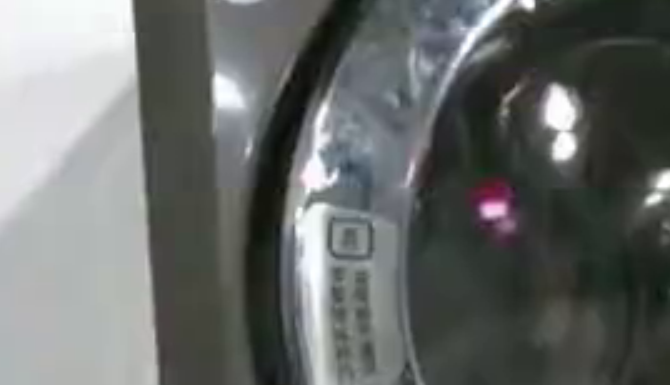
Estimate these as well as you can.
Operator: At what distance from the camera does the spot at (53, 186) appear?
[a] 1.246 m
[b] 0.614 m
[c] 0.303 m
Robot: a
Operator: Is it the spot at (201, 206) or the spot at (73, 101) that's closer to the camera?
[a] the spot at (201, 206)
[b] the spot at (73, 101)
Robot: a
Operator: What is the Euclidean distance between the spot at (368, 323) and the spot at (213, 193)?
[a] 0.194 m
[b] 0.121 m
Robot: b
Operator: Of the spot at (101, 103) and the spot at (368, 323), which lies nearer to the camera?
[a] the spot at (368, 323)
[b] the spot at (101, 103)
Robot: a
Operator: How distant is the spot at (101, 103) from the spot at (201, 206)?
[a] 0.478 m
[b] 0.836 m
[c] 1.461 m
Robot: b
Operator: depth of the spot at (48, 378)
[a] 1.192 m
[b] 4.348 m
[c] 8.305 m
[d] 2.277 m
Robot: a
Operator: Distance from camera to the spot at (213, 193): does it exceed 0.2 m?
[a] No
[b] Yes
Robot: b
